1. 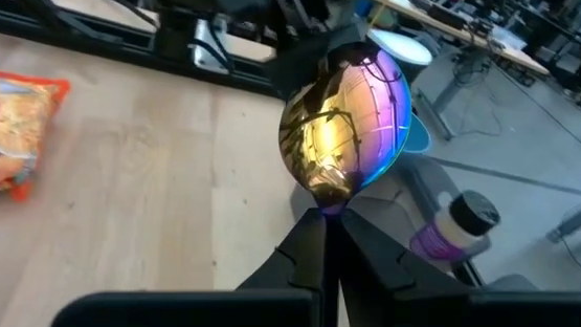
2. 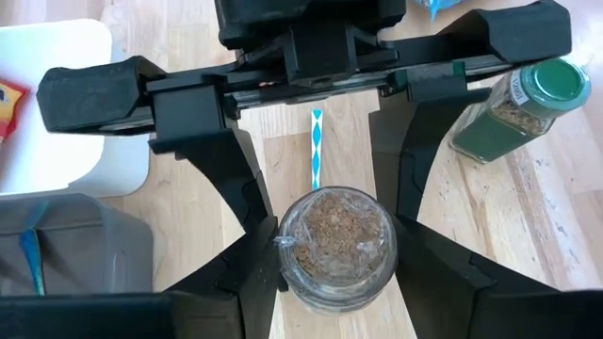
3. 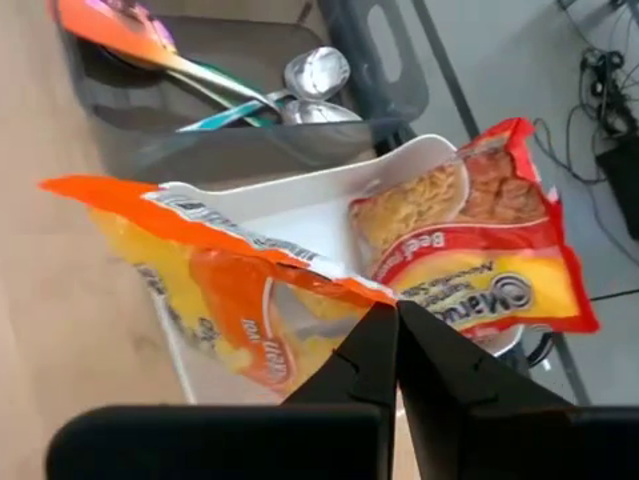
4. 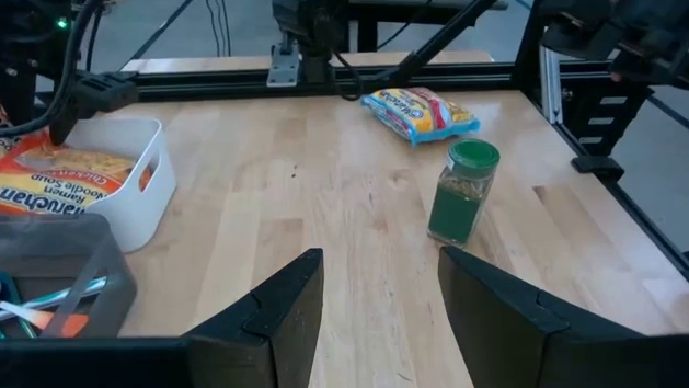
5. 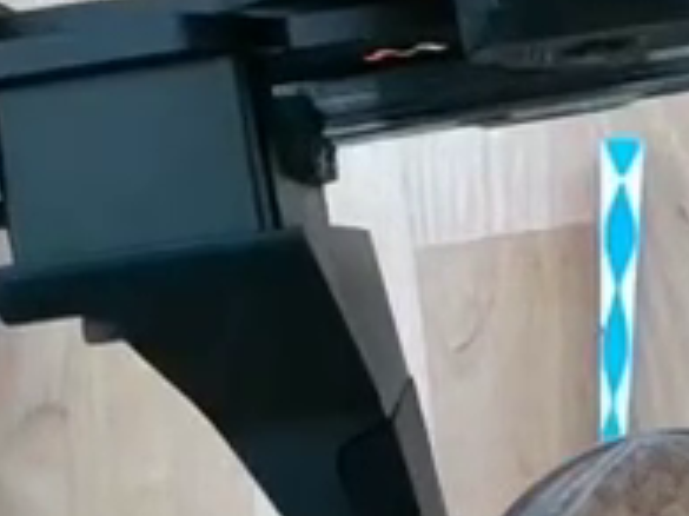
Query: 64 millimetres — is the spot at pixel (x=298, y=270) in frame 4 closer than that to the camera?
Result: No
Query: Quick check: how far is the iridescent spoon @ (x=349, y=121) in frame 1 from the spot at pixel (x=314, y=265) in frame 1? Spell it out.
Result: Fifty-two millimetres
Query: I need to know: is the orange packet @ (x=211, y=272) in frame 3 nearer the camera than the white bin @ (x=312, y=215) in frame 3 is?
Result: Yes
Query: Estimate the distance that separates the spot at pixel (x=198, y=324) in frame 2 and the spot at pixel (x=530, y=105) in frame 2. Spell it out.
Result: Two hundred fifty-eight millimetres
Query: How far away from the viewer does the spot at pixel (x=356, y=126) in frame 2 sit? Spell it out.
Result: Three hundred eighteen millimetres
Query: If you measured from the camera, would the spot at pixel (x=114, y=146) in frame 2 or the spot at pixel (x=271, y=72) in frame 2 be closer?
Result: The spot at pixel (x=271, y=72) in frame 2
